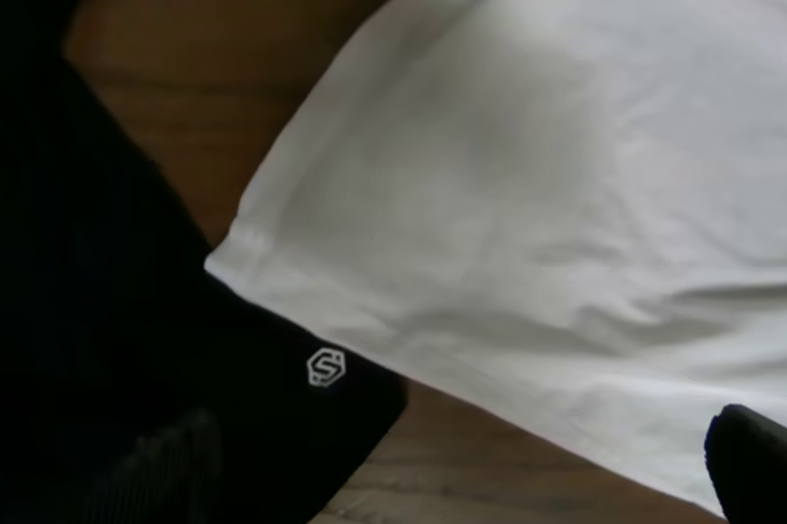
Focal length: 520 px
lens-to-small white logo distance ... 9.3 in
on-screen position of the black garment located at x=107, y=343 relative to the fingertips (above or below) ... above
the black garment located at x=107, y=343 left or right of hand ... left
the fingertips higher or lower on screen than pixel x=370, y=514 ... higher
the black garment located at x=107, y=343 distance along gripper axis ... 4.4 in
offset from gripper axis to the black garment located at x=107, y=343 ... left: 6.1 in; down: 2.4 in
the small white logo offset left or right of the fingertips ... left: 2.5 in
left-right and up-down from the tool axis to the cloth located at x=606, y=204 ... right: 2.9 in; down: 1.0 in
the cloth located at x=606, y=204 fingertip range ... 7.9 in
